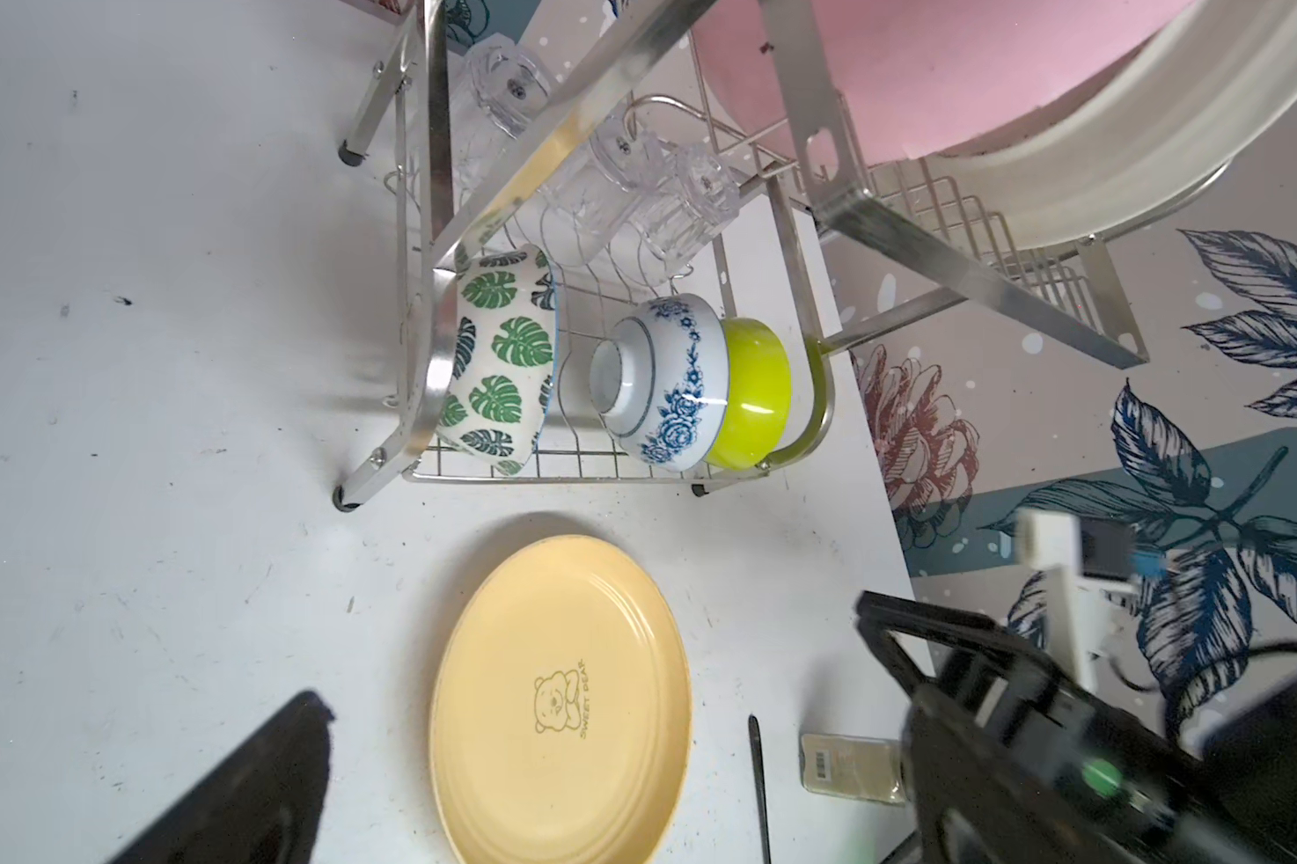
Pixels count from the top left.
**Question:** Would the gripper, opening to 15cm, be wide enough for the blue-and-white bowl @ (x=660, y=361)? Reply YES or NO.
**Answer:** YES.

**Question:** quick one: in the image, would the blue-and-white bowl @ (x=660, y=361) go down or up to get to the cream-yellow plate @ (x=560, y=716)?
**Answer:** Down.

